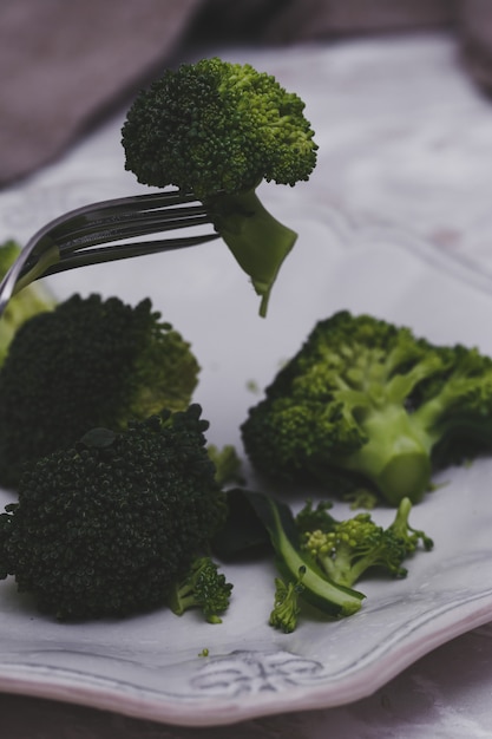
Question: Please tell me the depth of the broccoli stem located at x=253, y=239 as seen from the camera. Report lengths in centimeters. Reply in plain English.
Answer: The range from the camera to the broccoli stem located at x=253, y=239 is 42.8 cm.

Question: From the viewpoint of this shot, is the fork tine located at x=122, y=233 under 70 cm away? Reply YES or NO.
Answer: YES

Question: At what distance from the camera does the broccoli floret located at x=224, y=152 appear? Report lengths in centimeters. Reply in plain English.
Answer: The photo places the broccoli floret located at x=224, y=152 at a depth of 39.9 cm.

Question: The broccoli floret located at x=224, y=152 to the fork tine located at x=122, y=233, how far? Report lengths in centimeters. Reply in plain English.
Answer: Measured in 3D, the distance from the broccoli floret located at x=224, y=152 to the fork tine located at x=122, y=233 is 3.2 cm.

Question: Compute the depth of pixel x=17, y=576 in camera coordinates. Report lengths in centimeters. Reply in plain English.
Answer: Judging by eye, pixel x=17, y=576 is 40.0 cm from the camera.

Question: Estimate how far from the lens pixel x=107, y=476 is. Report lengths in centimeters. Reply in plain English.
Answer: Relative to the camera, pixel x=107, y=476 sits at a depth of 40.0 cm.

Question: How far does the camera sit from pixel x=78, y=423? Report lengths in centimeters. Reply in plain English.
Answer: The distance between the lens and pixel x=78, y=423 is 45.1 cm.

